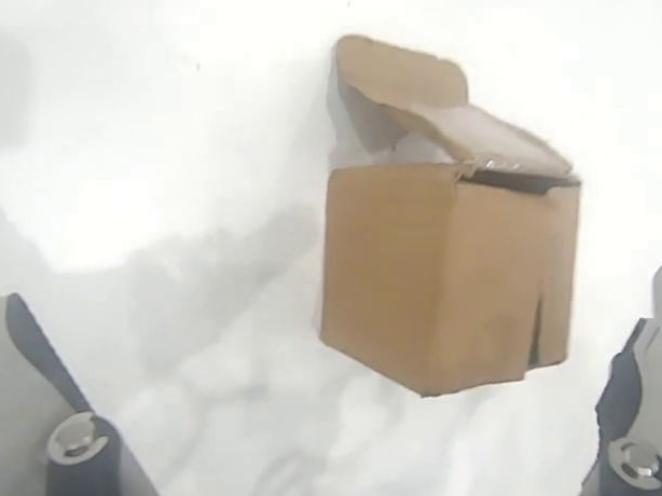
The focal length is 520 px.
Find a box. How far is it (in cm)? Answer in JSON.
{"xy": [449, 263], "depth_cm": 18.8}
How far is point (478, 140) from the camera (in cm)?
20.4
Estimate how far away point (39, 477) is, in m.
0.082
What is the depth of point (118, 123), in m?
0.188
